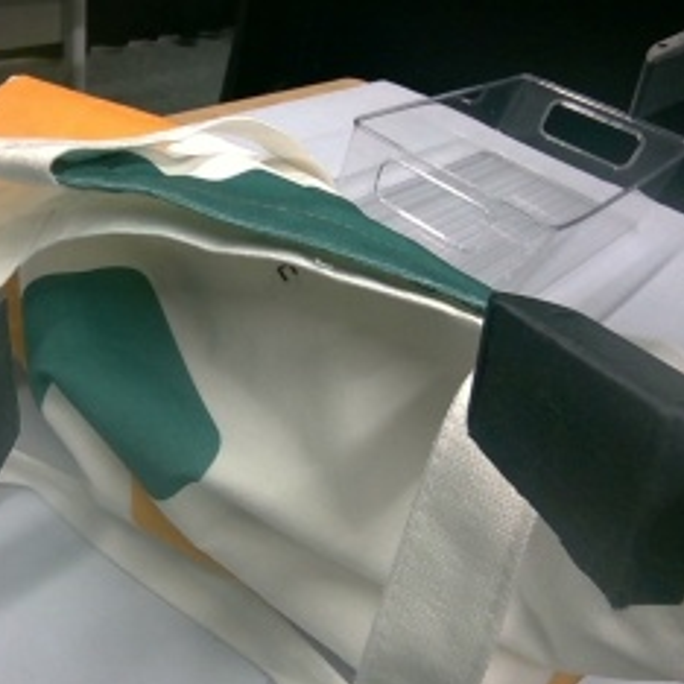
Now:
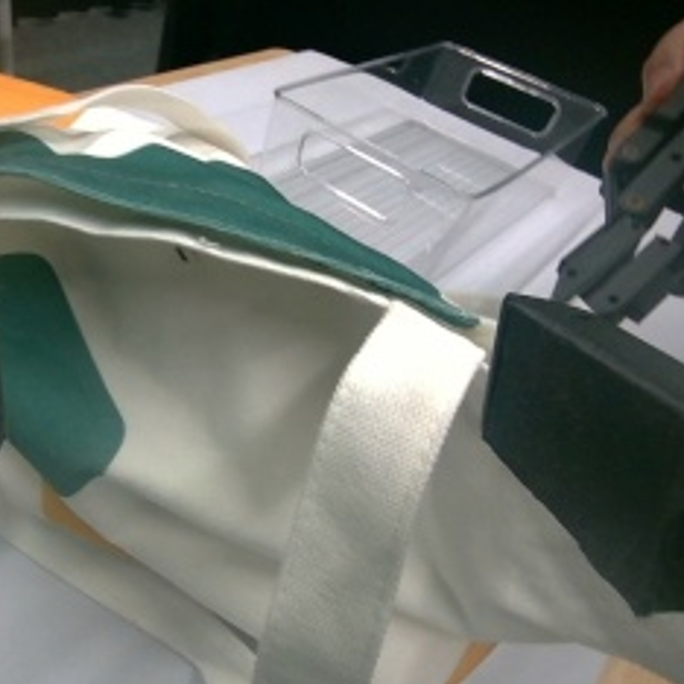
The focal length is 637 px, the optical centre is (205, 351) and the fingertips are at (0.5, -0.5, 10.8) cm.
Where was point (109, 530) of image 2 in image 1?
[197, 536]
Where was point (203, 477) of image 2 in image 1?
[297, 490]
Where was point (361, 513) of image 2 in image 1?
[474, 526]
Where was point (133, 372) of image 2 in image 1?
[229, 385]
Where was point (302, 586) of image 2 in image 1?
[410, 595]
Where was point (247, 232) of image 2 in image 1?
[360, 255]
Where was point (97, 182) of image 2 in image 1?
[215, 203]
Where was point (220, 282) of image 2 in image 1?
[319, 301]
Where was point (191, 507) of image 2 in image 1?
[285, 517]
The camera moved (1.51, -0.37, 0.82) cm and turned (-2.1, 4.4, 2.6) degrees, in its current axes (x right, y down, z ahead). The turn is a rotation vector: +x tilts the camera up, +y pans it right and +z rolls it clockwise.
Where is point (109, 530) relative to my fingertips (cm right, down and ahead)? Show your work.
Same point in image 1: (197, 536)
Lens distortion: small
With the camera's turn undone = (197, 536) rotated by (2.1, -4.4, -2.6) degrees = (156, 513)
Shift in x = 156 - 109 = 47 px
Pixels from centre = 156 - 205 = -49 px
Depth = (focal length * move right - pixels from centre * move ahead) / shift = (637 * 1.51 - (-49) * 0.82) / 47 = (961.87 - (-40.18)) / 47 = 1002.05 / 47 = 21.3 cm
Right of the camera = (x - centre x) * depth / focal length = (109 - 205) * 21.3 / 637 = -3.2 cm
Down from the camera = (y - centre y) * depth / focal length = (530 - 351) * 21.3 / 637 = 6.0 cm
From the fingertips = (right, down, depth) - fingertips = (-3.2, 6.0, 21.3) - (0.5, -0.5, 10.8) = (-3.7, 6.5, 10.5) cm
Between the fingers? no
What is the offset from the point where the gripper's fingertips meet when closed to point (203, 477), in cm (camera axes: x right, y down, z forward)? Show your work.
Same point in image 1: (297, 490)
Lens distortion: small
With the camera's turn undone = (297, 490) rotated by (2.1, -4.4, -2.6) degrees = (253, 462)
Shift in x = 253 - 203 = 50 px
Pixels from centre = 253 - 205 = 48 px
Depth = (focal length * move right - pixels from centre * move ahead) / shift = (637 * 1.51 - 48 * 0.82) / 50 = (961.87 - 39.36) / 50 = 922.51 / 50 = 18.5 cm
Right of the camera = (x - centre x) * depth / focal length = (203 - 205) * 18.5 / 637 = -0.1 cm
Down from the camera = (y - centre y) * depth / focal length = (477 - 351) * 18.5 / 637 = 3.7 cm
From the fingertips = (right, down, depth) - fingertips = (-0.1, 3.7, 18.5) - (0.5, -0.5, 10.8) = (-0.6, 4.2, 7.7) cm
Between the fingers? no
